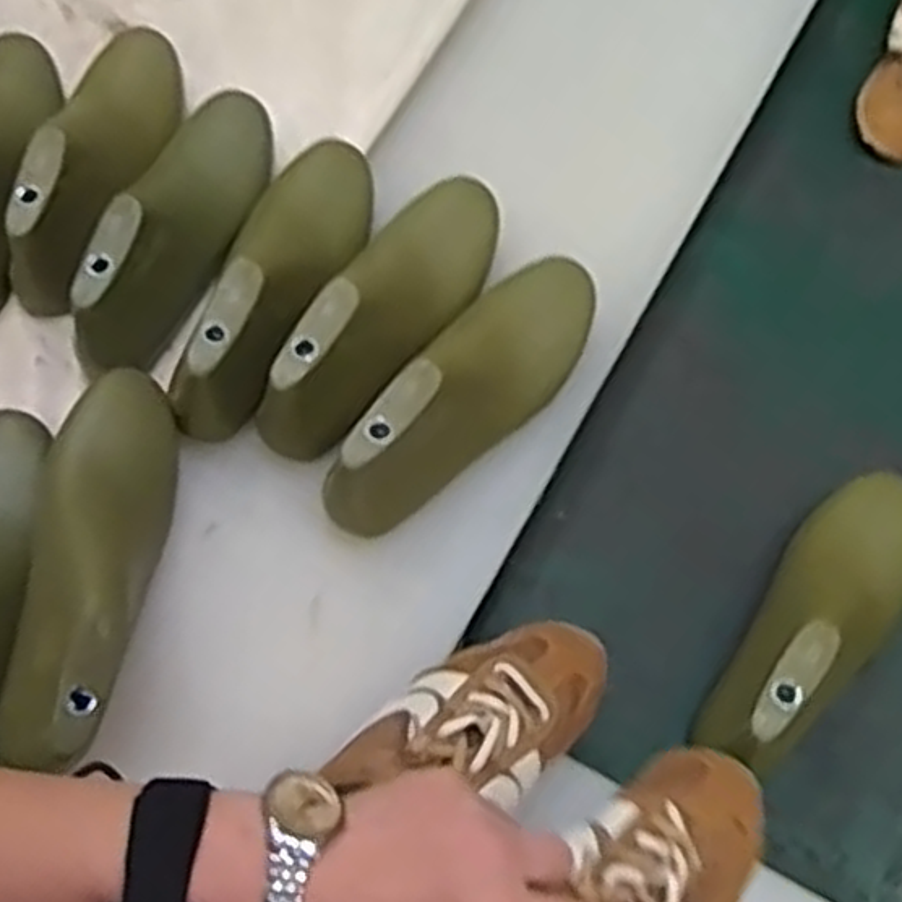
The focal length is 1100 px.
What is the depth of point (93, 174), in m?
0.702
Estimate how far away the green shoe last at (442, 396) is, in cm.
66.5
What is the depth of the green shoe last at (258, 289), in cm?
69.3
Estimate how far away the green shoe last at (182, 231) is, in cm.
71.2
